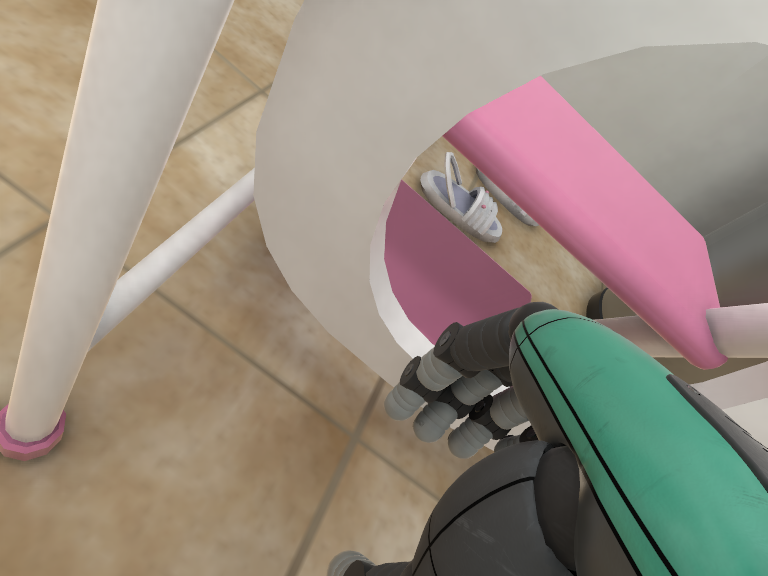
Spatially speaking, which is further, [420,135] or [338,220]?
[338,220]

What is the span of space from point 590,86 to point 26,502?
838 millimetres

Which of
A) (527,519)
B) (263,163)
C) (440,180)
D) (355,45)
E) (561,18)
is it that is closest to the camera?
(527,519)

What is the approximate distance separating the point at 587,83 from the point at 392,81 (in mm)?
710

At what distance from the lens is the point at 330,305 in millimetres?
274

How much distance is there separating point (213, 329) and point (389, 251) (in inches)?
6.70

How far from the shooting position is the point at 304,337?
452mm

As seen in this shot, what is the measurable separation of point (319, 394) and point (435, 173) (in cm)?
39.3

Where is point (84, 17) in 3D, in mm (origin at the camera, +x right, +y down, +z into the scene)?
(-309, -279, 493)

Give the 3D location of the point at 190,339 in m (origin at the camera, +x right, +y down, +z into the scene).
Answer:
(-0.158, 0.042, 0.390)

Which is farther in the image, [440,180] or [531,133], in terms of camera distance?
[440,180]

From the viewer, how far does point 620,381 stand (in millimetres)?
96

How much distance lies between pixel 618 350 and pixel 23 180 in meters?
0.443

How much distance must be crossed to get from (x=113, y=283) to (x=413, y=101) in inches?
5.20

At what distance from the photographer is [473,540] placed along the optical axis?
9.3 centimetres

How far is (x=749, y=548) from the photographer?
0.207 ft

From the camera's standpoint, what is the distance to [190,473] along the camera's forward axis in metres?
0.342

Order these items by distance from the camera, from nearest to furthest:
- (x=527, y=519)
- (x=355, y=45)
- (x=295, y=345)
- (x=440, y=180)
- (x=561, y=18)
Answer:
(x=527, y=519), (x=561, y=18), (x=355, y=45), (x=295, y=345), (x=440, y=180)

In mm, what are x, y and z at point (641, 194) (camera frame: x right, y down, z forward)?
(200, -73, 372)

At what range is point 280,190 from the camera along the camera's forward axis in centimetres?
22.5

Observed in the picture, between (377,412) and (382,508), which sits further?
(377,412)

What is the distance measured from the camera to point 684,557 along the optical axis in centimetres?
6.5

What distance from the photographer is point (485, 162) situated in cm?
28.5
